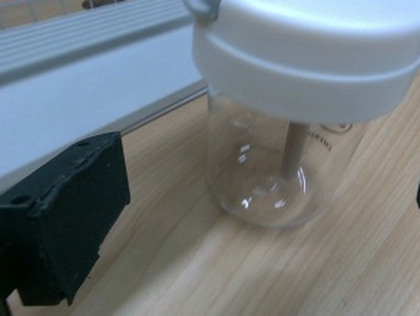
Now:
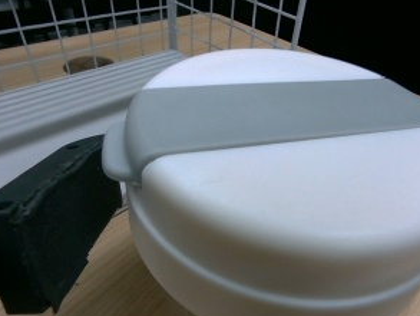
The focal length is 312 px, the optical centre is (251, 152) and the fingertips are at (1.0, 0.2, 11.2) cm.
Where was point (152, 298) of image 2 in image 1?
[196, 172]
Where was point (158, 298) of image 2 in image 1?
[202, 168]
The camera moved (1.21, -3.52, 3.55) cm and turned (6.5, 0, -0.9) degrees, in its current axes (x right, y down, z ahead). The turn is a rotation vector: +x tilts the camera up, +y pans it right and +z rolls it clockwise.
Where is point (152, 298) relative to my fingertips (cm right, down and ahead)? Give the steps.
Same point in image 1: (196, 172)
Lens distortion: small
Without the rotation = (196, 172) rotated by (-6.5, 0, 0.9) degrees = (195, 207)
Shift in y = 207 - 298 = -91 px
Pixels from centre = 207 - 152 = 55 px
Depth = (focal length * move down - pixels from centre * move ahead) / shift = (312 * (-3.52) - 55 * 3.55) / (-91) = (-1098.24 - 195.25) / (-91) = -1293.49 / (-91) = 14.2 cm
Right of the camera = (x - centre x) * depth / focal length = (152 - 251) * 14.2 / 312 = -4.5 cm
Down from the camera = (y - centre y) * depth / focal length = (298 - 152) * 14.2 / 312 = 6.6 cm
Offset = (right, down, depth) - fingertips = (-4.5, 6.6, 14.2) - (1.0, 0.2, 11.2) = (-5.5, 6.4, 3.0) cm
Between the fingers? no
